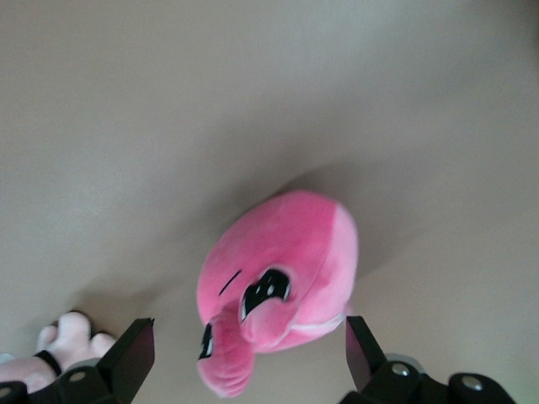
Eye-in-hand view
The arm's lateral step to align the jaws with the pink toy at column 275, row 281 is 1.5 cm to the right.
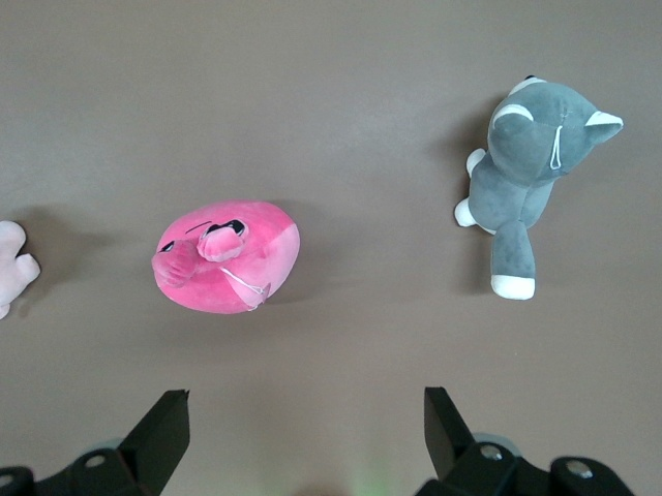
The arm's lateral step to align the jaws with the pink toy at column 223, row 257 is 10.0 cm to the left.
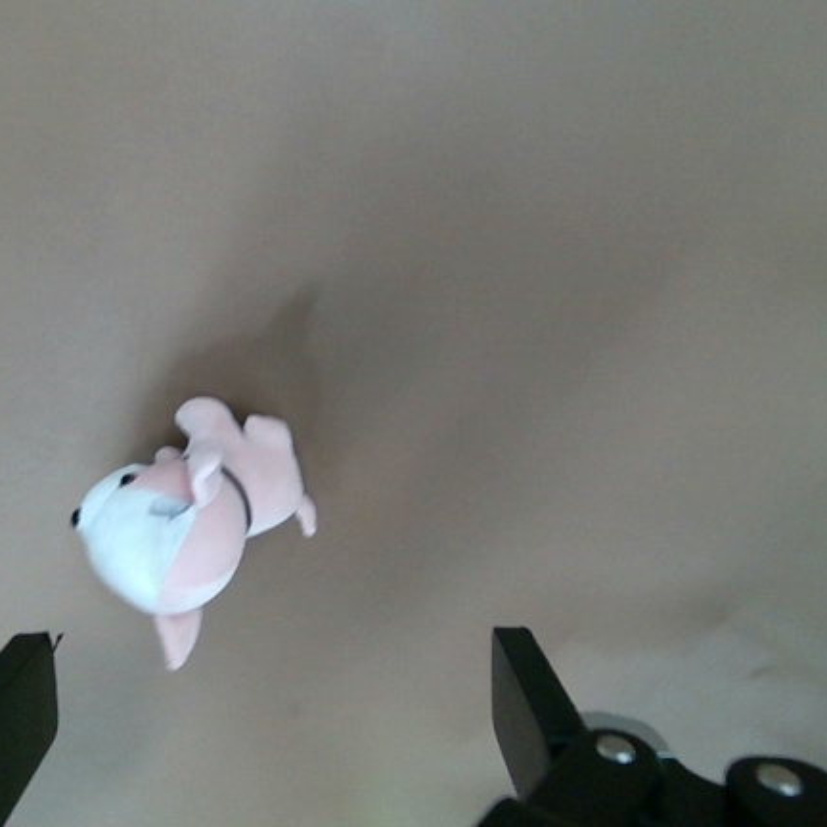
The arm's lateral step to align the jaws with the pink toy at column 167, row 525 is 8.4 cm to the left.
